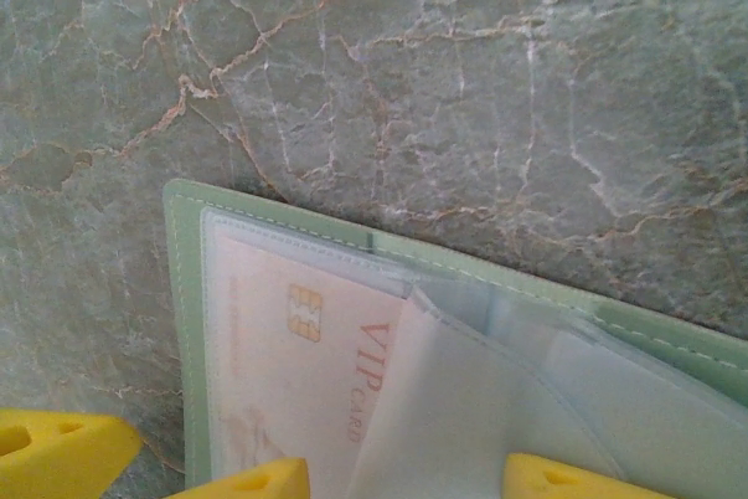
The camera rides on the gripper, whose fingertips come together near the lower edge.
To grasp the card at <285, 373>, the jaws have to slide left.
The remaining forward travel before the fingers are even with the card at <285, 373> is 0.02 m.
